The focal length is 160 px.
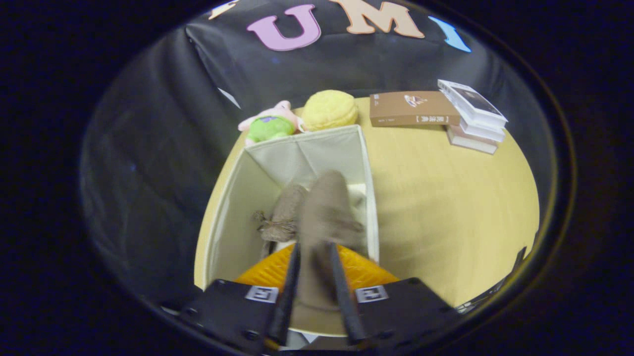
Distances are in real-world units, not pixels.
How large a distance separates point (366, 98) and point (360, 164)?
49.9cm

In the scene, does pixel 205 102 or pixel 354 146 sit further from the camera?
pixel 205 102

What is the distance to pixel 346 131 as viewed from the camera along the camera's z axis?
8.33 inches

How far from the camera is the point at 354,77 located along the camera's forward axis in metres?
0.603

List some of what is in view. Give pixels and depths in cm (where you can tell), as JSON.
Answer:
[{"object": "open storage box", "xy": [369, 188], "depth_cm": 15.2}, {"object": "brown shoe", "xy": [324, 212]}]

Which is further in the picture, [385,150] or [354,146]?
[385,150]

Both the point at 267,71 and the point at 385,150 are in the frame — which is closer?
the point at 385,150

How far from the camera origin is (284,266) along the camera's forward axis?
10.0cm

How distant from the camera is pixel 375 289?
63mm

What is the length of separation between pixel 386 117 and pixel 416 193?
0.263 metres

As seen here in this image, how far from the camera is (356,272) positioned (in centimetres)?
9.1

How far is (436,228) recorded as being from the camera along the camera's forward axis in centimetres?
24.8

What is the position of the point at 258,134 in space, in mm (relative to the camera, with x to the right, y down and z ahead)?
(-195, -178, 456)

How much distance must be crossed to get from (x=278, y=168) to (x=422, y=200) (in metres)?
0.301

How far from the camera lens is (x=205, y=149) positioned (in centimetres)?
59.8

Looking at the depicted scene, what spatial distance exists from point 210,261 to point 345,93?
1.857 feet

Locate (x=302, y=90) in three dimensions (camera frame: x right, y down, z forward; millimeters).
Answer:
(-96, -551, 700)

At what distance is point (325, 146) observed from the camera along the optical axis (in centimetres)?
24.4
